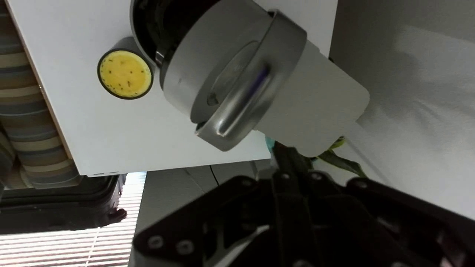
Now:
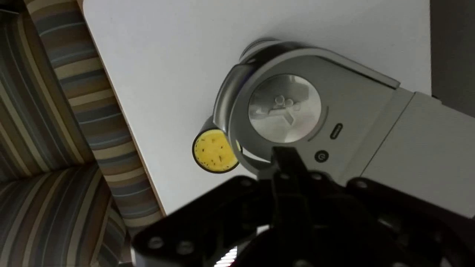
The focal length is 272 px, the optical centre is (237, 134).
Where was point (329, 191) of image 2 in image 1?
on the gripper
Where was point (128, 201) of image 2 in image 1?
[18, 121]
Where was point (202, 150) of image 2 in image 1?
[109, 71]
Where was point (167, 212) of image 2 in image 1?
[67, 140]
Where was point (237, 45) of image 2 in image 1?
out of view
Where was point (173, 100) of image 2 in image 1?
[79, 11]
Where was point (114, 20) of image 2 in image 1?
out of view
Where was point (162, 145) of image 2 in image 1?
[63, 62]
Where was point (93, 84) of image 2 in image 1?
out of view
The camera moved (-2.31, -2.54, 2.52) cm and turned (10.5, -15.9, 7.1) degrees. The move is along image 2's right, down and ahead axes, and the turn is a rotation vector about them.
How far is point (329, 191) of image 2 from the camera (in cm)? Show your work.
Same point in image 1: it moves with the camera, so can't triangulate
Estimated depth ≈ 11.5 cm
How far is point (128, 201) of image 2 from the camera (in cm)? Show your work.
Same point in image 1: (18, 121)
Lens distortion: small
Corrected for the turn = (18, 121) rotated by (-10.5, 15.9, -7.1) degrees = (123, 189)
Shift in y = 189 − 201 = -12 px
Pixels from centre = 189 − 134 = 55 px
Depth = (focal length × move down − pixels from centre × move ahead) ÷ shift = (272 × (-2.54) − 55 × 2.52) ÷ (-12) = (-690.88 − 138.6) ÷ (-12) = -829.48 ÷ (-12) = 69.1 cm
